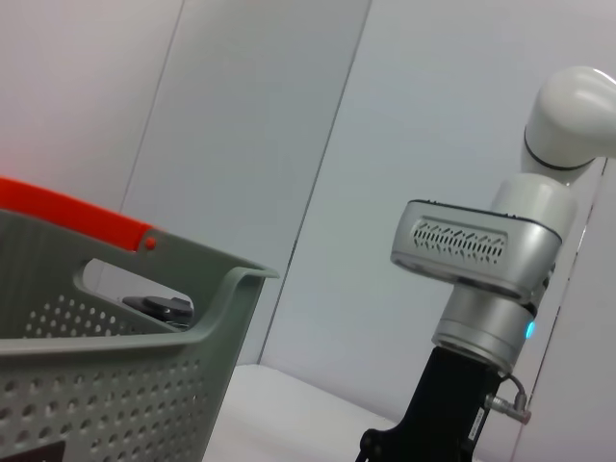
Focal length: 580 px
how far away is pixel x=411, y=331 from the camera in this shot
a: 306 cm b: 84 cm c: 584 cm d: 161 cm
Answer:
b
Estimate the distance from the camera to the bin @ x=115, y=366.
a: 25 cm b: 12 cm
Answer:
a
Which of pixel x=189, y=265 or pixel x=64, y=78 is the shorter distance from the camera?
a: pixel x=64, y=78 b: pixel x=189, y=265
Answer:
b
